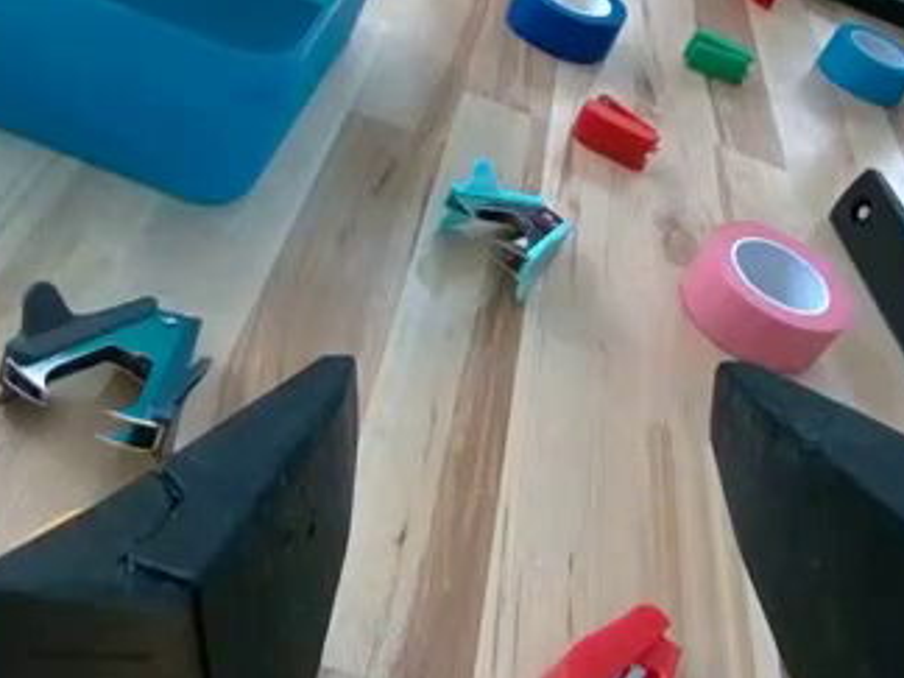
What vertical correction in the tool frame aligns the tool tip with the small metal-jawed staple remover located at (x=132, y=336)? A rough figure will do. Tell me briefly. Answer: You'd move 5 centimetres down.
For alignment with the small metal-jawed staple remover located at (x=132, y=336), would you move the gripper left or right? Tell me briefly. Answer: Left, no doubt.
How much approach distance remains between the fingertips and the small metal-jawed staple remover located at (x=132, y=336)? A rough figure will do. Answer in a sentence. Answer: The small metal-jawed staple remover located at (x=132, y=336) is 13 centimetres ahead.
